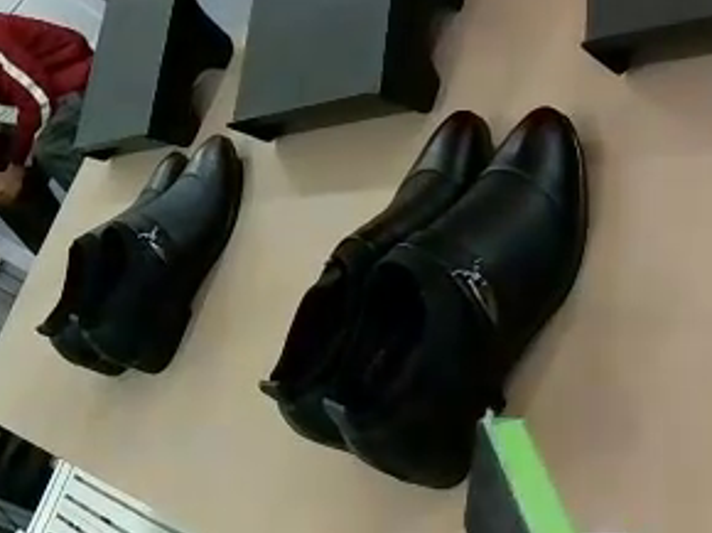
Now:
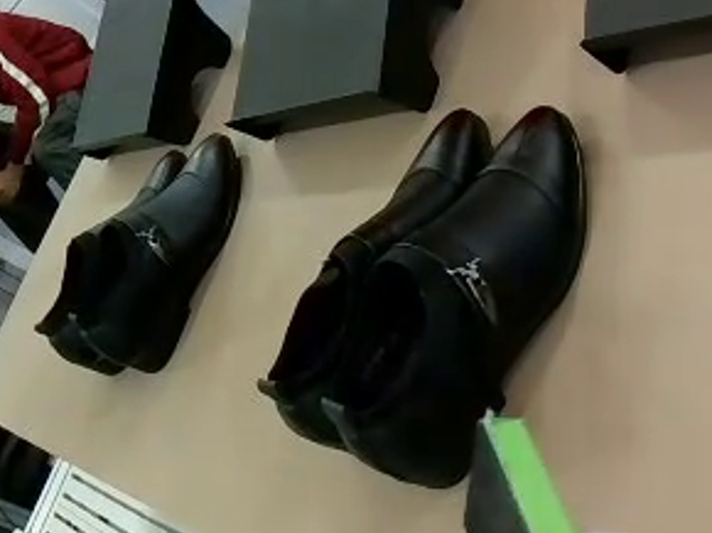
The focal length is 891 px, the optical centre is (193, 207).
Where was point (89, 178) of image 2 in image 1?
[91, 179]
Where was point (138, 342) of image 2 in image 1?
[140, 343]
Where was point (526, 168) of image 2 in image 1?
[527, 169]
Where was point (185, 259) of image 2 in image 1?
[186, 260]
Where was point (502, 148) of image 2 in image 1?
[503, 149]
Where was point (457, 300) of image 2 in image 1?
[459, 301]
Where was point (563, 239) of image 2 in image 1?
[564, 240]
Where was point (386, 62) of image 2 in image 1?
[387, 64]
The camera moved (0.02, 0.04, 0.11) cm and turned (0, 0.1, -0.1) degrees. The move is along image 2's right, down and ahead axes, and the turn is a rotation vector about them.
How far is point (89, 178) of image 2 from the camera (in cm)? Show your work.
In image 1: (91, 179)
Lens distortion: small
With the camera's turn undone = (91, 179) rotated by (0, -0.1, 0.1) degrees = (89, 179)
Shift in y = 179 - 178 = 1 px, too small to triangulate
Depth by eye ≈ 127.3 cm
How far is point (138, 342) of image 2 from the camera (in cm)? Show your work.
In image 1: (140, 343)
Lens distortion: small
With the camera's turn undone = (140, 343) rotated by (0, -0.1, 0.1) degrees = (138, 343)
Shift in y = 343 - 342 = 1 px, too small to triangulate
Depth by eye ≈ 84.4 cm
